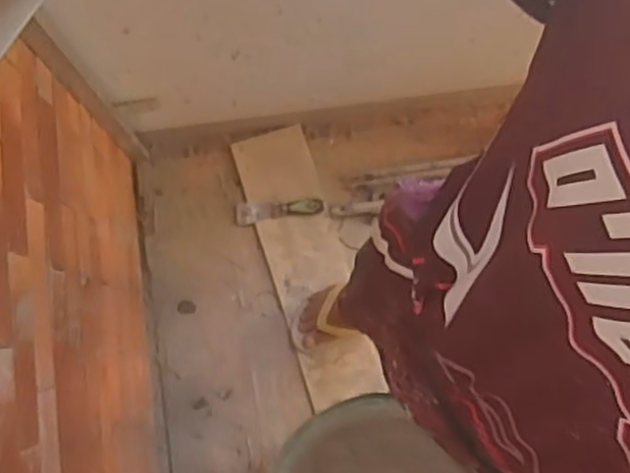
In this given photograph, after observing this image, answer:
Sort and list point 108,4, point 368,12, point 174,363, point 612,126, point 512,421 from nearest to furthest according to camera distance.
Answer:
point 612,126
point 512,421
point 108,4
point 368,12
point 174,363

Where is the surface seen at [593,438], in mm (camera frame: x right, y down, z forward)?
(131, 95, 333)

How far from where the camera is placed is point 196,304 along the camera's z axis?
141.0 cm

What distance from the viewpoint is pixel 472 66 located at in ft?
3.96

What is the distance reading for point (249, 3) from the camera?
93.2 centimetres

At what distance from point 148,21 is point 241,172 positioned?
1.821 ft

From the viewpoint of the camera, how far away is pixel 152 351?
4.581 ft

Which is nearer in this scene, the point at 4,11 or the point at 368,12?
the point at 4,11

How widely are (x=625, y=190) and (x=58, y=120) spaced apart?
89.5 cm

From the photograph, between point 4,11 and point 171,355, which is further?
point 171,355

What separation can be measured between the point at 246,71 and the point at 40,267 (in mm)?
485

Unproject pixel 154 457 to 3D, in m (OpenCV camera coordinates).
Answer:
(-0.324, 0.440, 1.369)

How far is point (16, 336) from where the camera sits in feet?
2.45

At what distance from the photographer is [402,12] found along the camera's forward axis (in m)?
0.98

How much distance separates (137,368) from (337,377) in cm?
42.5

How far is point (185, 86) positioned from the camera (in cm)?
116.9

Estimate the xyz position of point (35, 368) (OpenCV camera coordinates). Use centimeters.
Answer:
(-32.6, 15.3, 78.3)

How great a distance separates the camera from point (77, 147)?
108.1cm

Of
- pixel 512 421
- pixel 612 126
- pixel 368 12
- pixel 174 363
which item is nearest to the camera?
pixel 612 126

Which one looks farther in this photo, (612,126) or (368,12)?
(368,12)

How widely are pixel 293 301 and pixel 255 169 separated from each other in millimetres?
293

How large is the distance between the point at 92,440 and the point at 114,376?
0.14 meters

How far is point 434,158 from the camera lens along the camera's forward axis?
4.857 feet
